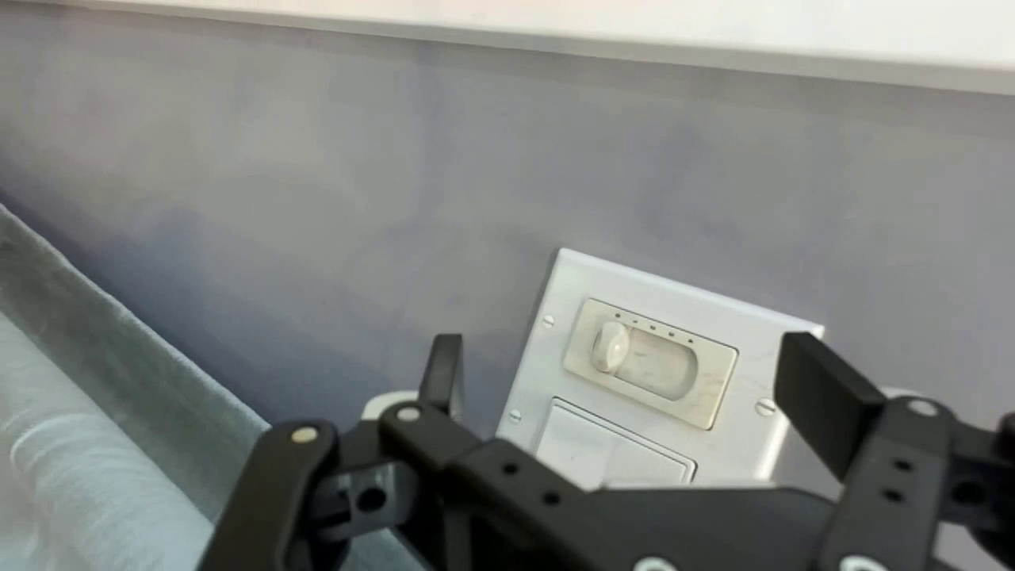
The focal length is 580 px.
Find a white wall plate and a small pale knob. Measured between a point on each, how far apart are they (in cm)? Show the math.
White wall plate: pixel (622, 411), depth: about 24.2 cm
Small pale knob: pixel (611, 346), depth: about 24.8 cm
Gap in the image plane: about 2.7 cm
Depth gap = 24.8 - 24.2 = 0.6 cm
Straight-line distance = sqrt(gap in the image plane^2 + depth gap^2) = sqrt(2.7^2 + 0.6^2) = 2.8 cm
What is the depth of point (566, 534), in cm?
7.5
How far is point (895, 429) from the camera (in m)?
0.11
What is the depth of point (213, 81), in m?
0.45
